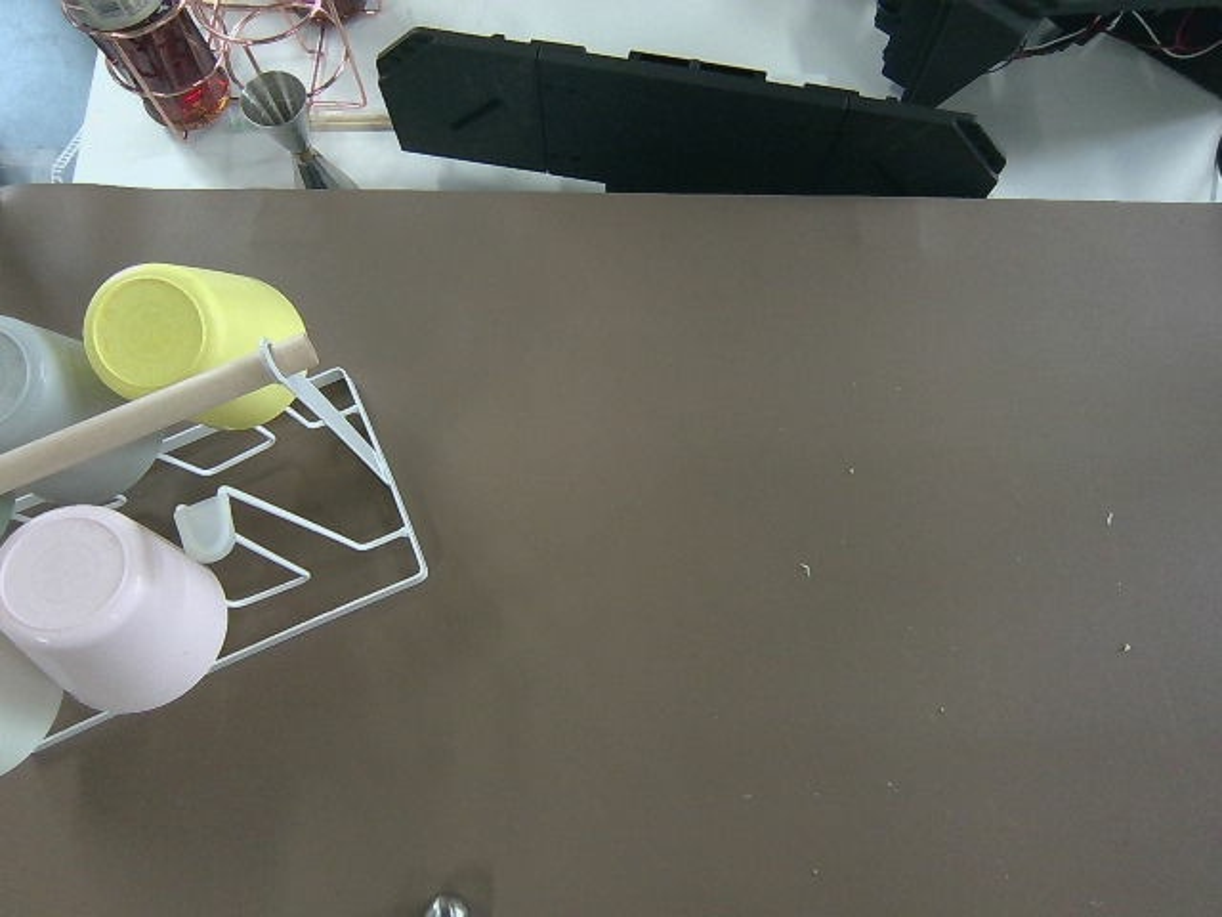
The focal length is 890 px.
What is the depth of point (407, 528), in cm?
48.8
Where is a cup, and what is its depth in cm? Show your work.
Pixel: (107, 606)
Edge pixels: (55, 679), (156, 533)
Size in the image = √((156 - 55)² + (679 - 533)²) = 178 px
Actual size ≈ 6.9 cm
Depth = focal length · actual size / size in the image = 890 · 6.9 / 178 = 34.5 cm
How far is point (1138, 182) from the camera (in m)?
0.680
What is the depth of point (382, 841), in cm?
45.3
